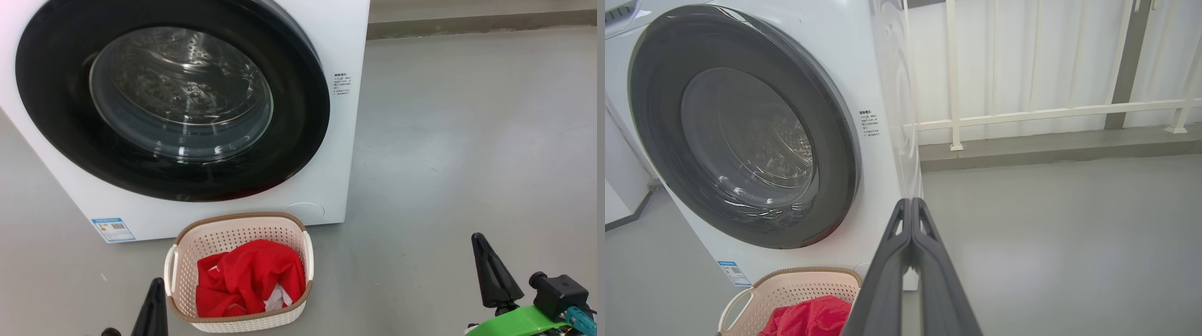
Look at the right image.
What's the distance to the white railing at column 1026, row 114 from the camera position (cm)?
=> Somewhere near 125.3 centimetres.
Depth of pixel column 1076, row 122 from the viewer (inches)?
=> Its depth is about 51.9 inches.
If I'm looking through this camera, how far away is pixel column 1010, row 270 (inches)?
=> That's 26.0 inches.
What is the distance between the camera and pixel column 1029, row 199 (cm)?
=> Around 95.5 centimetres.
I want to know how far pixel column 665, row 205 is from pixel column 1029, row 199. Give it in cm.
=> About 220.9 centimetres, straight-line.
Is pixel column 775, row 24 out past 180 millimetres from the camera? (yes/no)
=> Yes.
